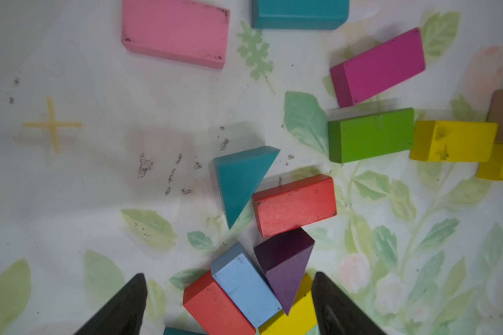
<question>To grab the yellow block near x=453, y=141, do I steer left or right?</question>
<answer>right</answer>
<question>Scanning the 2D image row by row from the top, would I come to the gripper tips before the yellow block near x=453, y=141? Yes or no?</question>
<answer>no</answer>
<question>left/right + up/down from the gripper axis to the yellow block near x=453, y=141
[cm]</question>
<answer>17.3 cm right; 3.8 cm up</answer>
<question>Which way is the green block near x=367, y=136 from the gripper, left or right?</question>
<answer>right</answer>
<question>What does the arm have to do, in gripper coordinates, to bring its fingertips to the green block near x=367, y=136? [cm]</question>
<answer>10.0 cm right; 4.4 cm up; 7.9 cm forward</answer>
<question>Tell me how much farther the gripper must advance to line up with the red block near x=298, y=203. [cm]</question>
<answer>~5.9 cm</answer>
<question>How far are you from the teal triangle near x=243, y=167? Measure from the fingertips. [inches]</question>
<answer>~2.4 in</answer>
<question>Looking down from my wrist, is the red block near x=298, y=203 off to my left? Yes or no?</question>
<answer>no</answer>
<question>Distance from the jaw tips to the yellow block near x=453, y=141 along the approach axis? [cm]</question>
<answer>~8.7 cm</answer>
